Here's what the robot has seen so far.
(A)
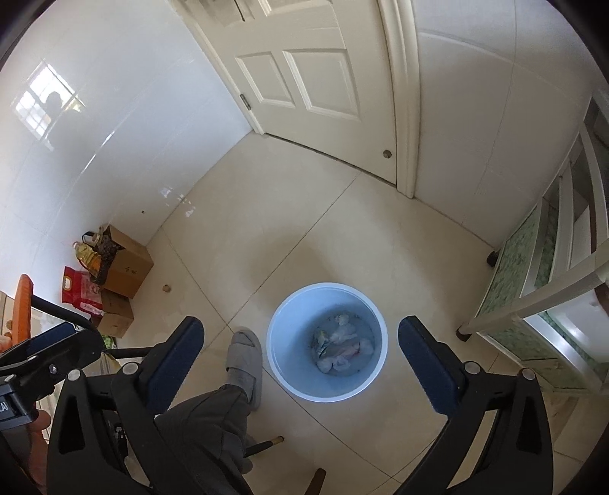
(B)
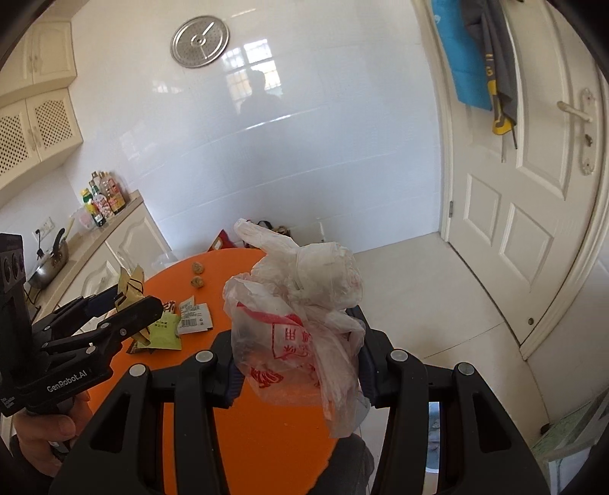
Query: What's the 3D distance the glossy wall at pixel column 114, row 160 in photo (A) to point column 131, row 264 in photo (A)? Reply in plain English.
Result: Looks like 54.6 cm.
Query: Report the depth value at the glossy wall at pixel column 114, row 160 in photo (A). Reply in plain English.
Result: 82.3 cm from the camera.
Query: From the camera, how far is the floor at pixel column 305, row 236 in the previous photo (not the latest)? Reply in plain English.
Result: Close to 89.1 cm.
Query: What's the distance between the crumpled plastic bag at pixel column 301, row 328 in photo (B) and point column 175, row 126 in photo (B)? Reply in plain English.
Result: approx 126.2 cm
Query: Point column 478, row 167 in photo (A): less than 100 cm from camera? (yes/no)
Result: yes
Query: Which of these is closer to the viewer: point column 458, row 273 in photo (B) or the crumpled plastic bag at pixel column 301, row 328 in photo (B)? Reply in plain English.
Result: I'd say the crumpled plastic bag at pixel column 301, row 328 in photo (B).
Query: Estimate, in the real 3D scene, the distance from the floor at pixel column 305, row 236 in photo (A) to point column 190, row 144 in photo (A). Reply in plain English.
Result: Looks like 84.6 cm.
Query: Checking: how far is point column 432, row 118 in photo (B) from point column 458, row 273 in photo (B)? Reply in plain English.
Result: Best guess: 88.1 cm.
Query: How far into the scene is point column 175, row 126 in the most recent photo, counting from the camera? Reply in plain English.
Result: 95.8 cm.
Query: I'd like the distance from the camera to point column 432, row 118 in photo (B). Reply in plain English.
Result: Close to 98.3 cm.
